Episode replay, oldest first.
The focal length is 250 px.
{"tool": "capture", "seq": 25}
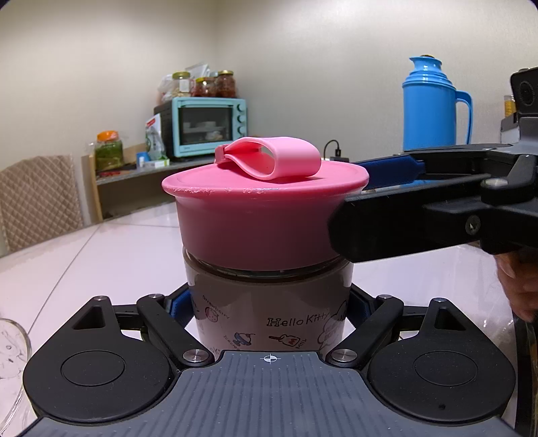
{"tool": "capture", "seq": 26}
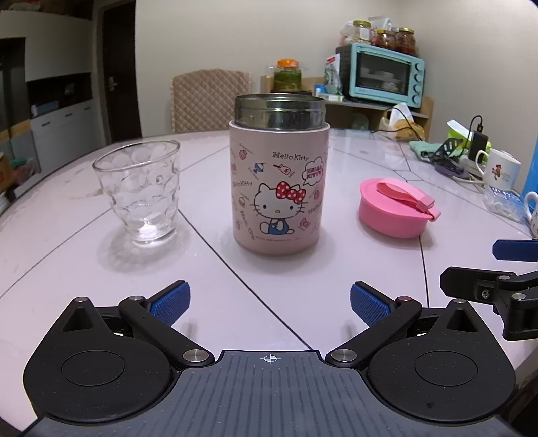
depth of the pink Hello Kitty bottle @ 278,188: 0.188 m.
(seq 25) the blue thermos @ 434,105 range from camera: 0.380 m.
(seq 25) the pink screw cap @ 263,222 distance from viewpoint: 0.072 m.
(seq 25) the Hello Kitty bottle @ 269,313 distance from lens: 0.084 m.
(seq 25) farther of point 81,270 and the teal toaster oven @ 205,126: The teal toaster oven @ 205,126.
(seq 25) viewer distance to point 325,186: 0.072 m.
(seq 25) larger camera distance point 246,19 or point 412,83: Point 246,19.
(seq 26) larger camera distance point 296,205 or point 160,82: Point 160,82.
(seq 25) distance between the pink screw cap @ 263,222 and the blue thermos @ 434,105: 0.502 m.
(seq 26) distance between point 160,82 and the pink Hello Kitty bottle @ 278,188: 1.405 m.
